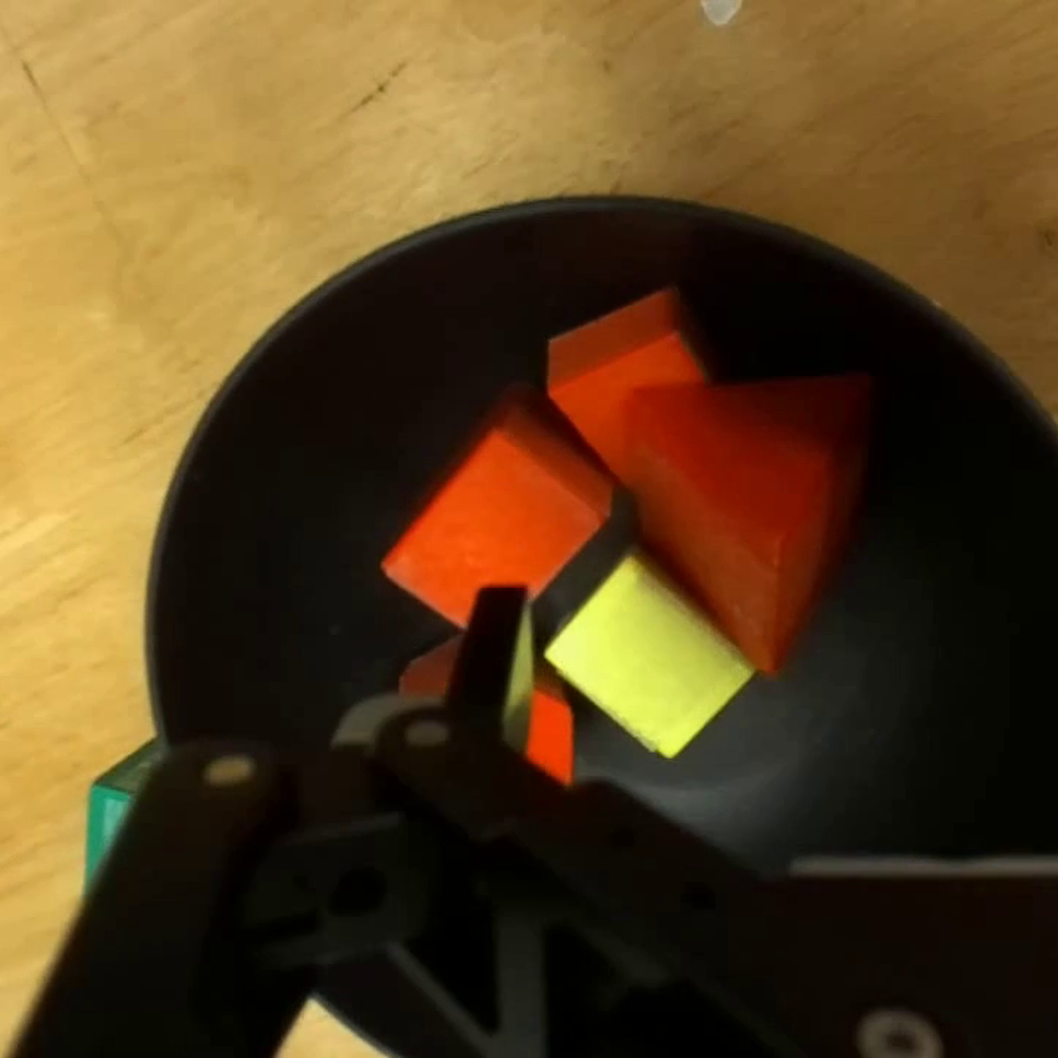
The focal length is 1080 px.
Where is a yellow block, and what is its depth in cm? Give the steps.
Pixel: (653, 657)
Edges: (586, 600), (710, 721)
Size in pixels = sqrt((710 - 586)^2 + (721 - 600)^2) = 173 px
True size ≈ 3.6 cm
Distance = focal length * true size / size in pixels = 1080 * 3.6 / 173 = 22.5 cm
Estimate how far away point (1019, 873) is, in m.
0.096
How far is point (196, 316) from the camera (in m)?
0.248
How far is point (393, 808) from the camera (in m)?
0.111
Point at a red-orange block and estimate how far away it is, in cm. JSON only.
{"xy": [504, 517], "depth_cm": 20.5}
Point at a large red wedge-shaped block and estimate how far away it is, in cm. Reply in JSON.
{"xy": [744, 485], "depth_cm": 19.1}
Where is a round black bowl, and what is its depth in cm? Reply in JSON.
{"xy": [986, 485], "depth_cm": 19.3}
